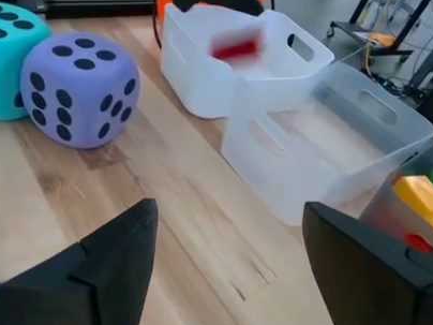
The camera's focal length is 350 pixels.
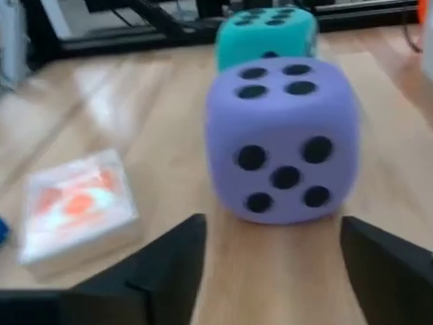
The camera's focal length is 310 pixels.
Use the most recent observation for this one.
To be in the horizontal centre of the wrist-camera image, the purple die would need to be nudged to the left.
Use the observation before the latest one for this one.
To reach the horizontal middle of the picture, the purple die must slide right.
